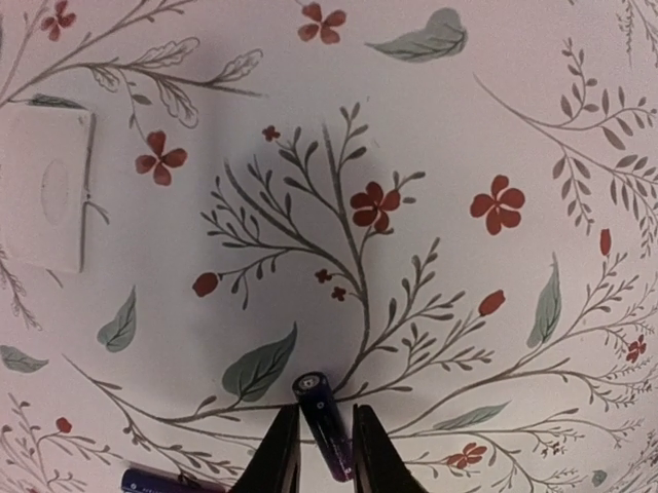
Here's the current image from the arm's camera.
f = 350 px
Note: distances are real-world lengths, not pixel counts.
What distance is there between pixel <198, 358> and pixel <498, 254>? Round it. Roughly 4 inches.
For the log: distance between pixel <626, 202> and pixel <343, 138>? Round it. 4 inches
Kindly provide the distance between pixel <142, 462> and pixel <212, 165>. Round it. 5 inches
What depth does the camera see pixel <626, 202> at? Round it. Roughly 4 inches from the viewpoint.
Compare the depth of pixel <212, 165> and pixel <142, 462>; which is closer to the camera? Pixel <212, 165> is nearer the lens.
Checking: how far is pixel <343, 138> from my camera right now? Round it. Approximately 3 inches.
